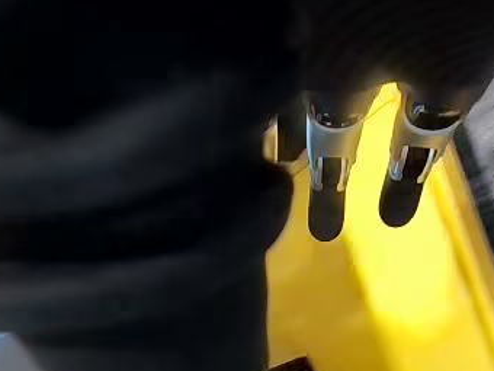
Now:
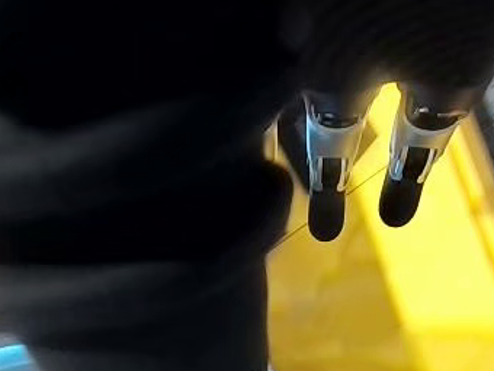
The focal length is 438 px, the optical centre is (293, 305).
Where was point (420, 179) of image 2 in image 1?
on the gripper
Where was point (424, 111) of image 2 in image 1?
on the gripper
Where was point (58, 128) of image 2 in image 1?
on the gripper
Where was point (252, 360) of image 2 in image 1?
on the gripper
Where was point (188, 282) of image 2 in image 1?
on the gripper
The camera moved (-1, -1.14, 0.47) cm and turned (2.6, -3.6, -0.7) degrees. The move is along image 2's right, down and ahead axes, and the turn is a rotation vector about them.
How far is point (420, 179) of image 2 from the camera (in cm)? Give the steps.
In image 1: it moves with the camera, so can't triangulate
Depth ≈ 17.5 cm
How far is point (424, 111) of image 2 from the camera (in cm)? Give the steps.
In image 1: it moves with the camera, so can't triangulate
Depth ≈ 13.0 cm
